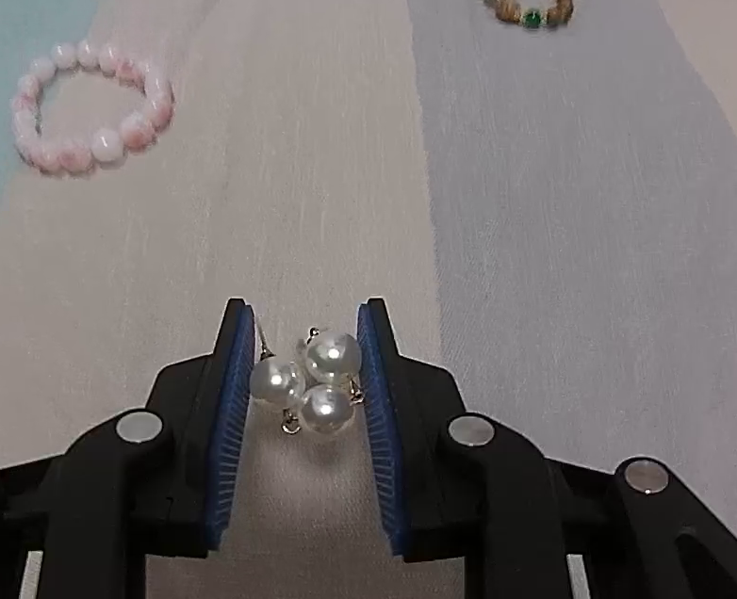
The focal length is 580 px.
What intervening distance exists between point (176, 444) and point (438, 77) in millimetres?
188

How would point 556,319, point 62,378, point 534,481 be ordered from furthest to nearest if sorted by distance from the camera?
point 556,319 → point 62,378 → point 534,481

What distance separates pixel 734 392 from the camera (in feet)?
0.558

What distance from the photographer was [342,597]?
0.139 m

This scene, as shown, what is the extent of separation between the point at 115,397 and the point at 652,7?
316 millimetres

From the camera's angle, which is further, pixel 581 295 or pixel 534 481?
pixel 581 295

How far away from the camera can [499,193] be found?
0.197 metres

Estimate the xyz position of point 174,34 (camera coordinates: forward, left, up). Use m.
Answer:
(0.224, 0.084, 0.114)

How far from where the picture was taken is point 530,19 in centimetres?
24.0

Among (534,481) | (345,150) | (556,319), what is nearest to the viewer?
(534,481)

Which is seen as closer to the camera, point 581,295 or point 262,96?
point 581,295

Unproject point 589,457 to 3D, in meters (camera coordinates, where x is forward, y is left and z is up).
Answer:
(0.160, -0.065, -0.049)

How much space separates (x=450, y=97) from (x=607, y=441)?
140mm

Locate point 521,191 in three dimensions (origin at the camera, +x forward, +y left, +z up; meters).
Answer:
(0.198, -0.055, 0.037)

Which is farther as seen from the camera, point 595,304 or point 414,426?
point 595,304

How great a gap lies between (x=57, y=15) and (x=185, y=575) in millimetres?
252

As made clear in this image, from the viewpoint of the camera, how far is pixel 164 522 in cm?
6.7

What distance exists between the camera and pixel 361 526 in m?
0.148

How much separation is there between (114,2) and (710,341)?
29.6 centimetres

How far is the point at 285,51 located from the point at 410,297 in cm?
11.9

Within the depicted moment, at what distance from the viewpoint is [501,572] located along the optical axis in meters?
0.059

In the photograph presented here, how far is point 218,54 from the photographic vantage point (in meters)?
0.219

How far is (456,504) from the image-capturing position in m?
0.075
